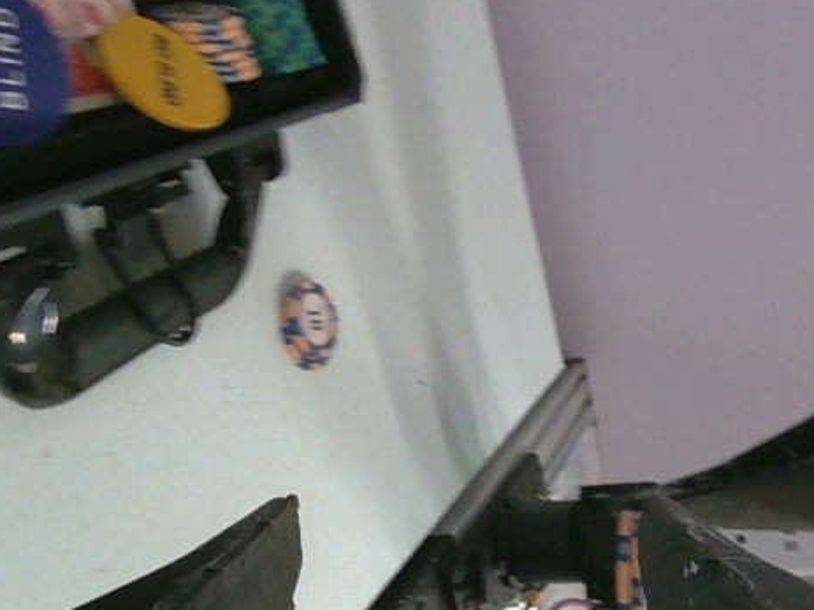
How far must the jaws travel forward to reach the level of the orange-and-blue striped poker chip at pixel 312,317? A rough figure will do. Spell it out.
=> Twenty-one centimetres.
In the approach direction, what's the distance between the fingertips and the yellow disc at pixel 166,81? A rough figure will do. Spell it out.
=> Eighteen centimetres.
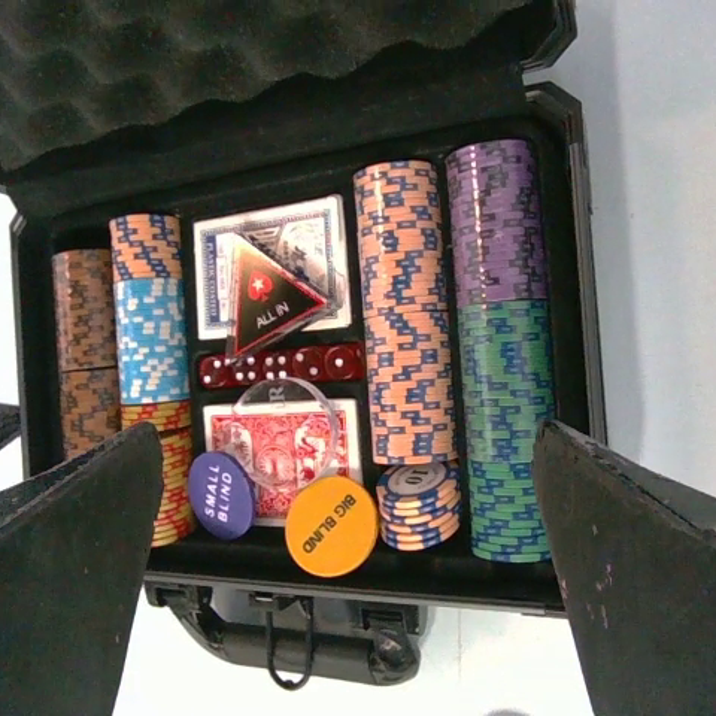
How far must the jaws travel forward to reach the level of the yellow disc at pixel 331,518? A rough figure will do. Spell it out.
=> Six centimetres.
